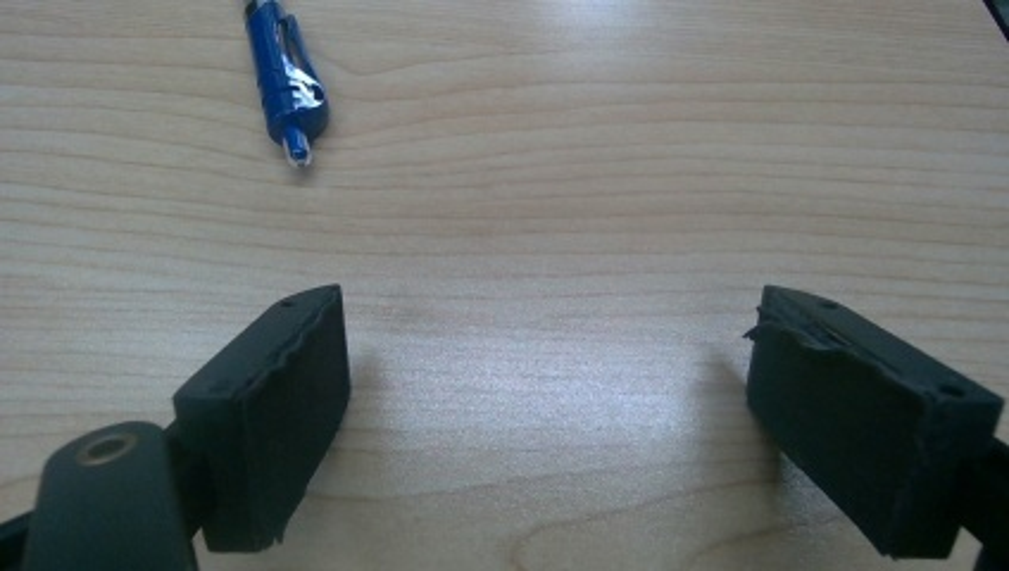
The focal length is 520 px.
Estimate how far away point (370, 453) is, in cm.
9.8
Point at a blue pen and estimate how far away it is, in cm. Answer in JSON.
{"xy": [296, 105], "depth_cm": 13.0}
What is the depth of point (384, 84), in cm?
14.7
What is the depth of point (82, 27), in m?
0.160
